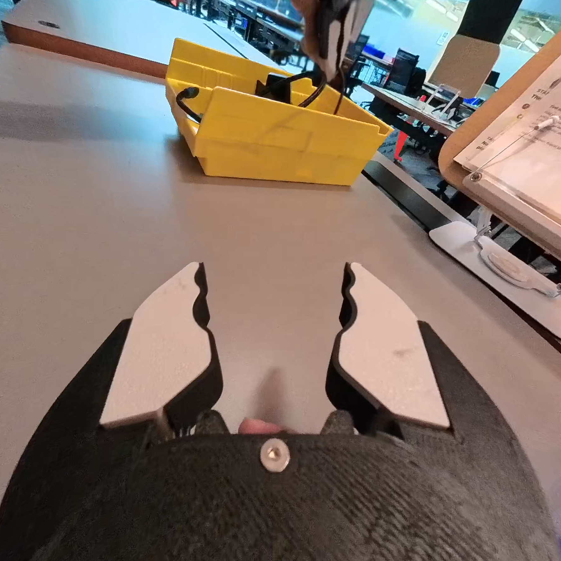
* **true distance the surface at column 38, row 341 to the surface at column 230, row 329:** 115 millimetres.
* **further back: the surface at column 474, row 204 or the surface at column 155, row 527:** The surface at column 474, row 204.
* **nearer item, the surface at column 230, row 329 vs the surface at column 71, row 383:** The surface at column 71, row 383.
